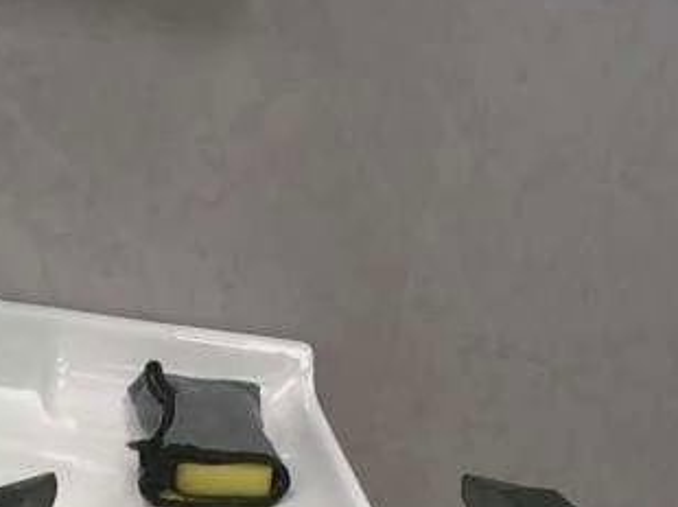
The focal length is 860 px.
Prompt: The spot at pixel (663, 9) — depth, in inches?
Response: Close to 29.5 inches.

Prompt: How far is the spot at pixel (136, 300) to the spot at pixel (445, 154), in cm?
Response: It's about 28.8 centimeters.

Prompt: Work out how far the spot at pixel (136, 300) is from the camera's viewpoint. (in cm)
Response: 69.7 centimeters, roughly.

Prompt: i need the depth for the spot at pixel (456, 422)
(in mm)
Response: Estimated at 799 millimeters.

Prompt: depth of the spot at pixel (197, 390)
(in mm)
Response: Around 625 millimeters.

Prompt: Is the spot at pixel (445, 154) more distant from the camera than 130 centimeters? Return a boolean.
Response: False

